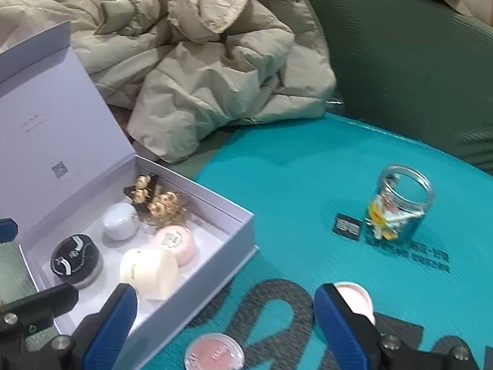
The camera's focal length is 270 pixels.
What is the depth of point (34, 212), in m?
0.300
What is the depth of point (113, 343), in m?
0.085
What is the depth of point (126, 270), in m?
0.248
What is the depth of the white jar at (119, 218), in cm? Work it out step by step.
Physical size ≈ 5.0 cm
Endpoints: (116, 203), (124, 241)
Apparent size = √((124 − 116)² + (241 − 203)²) = 39 px
Depth = focal length × physical size / apparent size = 270 × 5.0 / 39 = 34.6 cm
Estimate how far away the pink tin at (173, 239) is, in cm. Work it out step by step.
Physical size ≈ 5.2 cm
Endpoints: (160, 229), (194, 256)
Apparent size = √((194 − 160)² + (256 − 229)²) = 43 px
Depth = focal length × physical size / apparent size = 270 × 5.2 / 43 = 32.7 cm
